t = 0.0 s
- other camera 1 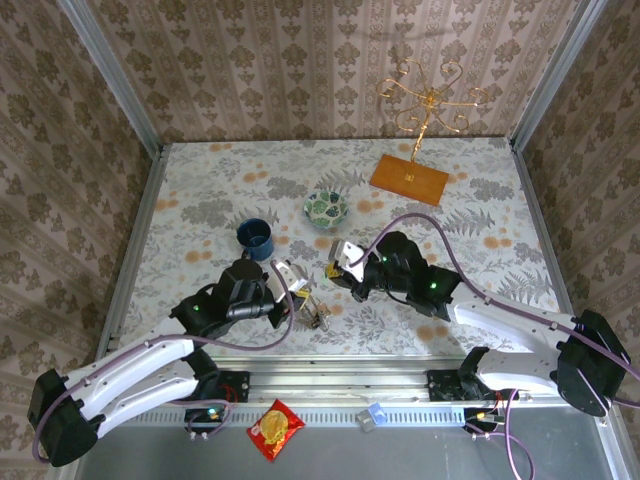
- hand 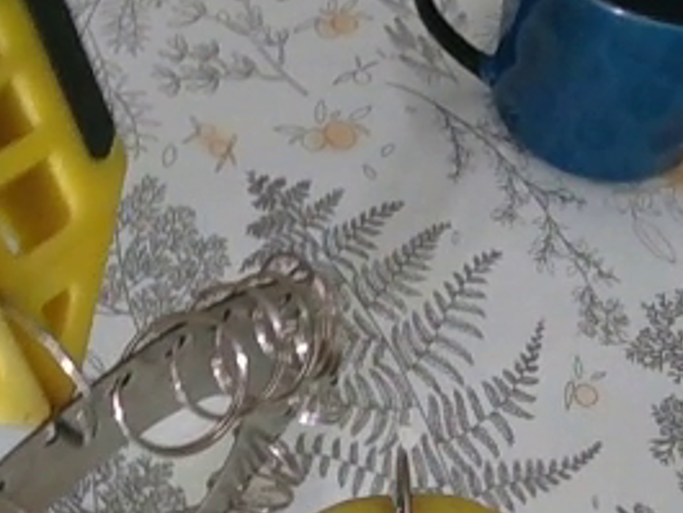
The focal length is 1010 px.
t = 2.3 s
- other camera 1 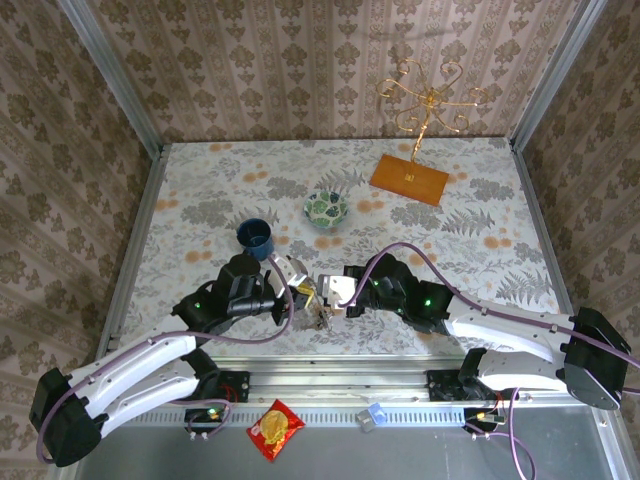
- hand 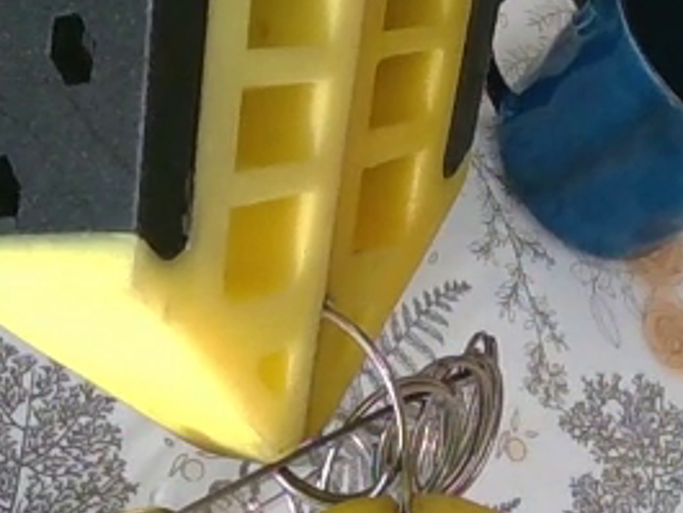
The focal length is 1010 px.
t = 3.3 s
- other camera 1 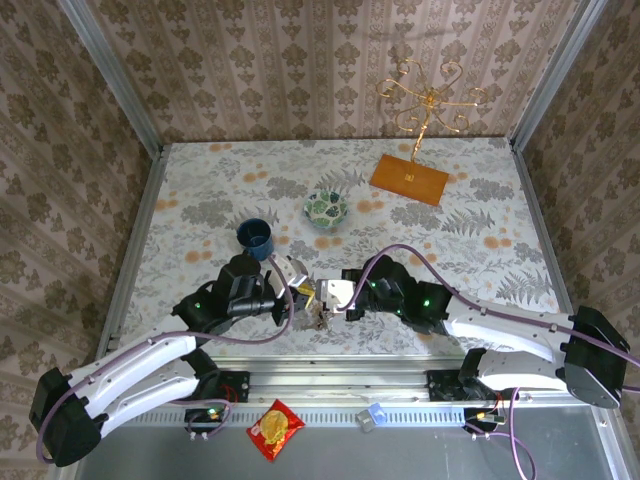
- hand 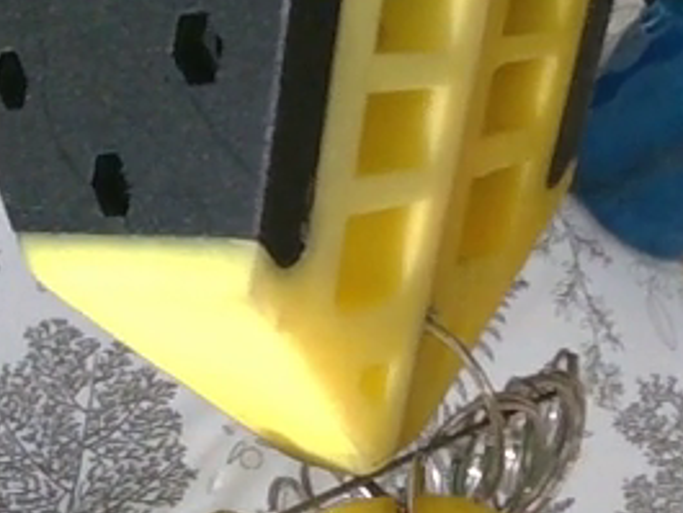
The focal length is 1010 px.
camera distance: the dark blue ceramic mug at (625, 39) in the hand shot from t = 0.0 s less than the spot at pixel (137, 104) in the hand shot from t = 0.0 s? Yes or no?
yes

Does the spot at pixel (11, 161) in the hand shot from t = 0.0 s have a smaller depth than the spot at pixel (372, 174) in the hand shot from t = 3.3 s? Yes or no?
no

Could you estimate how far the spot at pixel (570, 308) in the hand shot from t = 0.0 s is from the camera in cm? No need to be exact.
33 cm

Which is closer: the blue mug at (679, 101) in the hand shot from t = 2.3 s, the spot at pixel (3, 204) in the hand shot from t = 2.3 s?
the spot at pixel (3, 204) in the hand shot from t = 2.3 s

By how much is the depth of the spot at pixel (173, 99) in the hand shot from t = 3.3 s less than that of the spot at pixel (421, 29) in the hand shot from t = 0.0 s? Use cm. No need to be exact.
32 cm

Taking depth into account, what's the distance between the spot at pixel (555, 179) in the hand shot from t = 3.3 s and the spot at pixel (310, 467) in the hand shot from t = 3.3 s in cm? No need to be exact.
17 cm

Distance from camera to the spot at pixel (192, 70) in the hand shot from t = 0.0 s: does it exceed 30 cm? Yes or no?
yes

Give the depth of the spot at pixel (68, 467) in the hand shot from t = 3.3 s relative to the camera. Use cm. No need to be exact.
25 cm

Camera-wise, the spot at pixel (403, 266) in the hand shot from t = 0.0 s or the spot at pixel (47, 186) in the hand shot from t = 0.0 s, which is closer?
the spot at pixel (47, 186) in the hand shot from t = 0.0 s

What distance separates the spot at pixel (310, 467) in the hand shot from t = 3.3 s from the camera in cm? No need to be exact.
27 cm

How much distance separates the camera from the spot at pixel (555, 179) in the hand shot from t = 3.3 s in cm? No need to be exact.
11 cm

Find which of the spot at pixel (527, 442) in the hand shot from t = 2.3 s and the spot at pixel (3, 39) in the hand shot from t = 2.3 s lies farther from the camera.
the spot at pixel (527, 442) in the hand shot from t = 2.3 s

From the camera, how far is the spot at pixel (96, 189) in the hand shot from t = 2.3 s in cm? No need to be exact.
8 cm

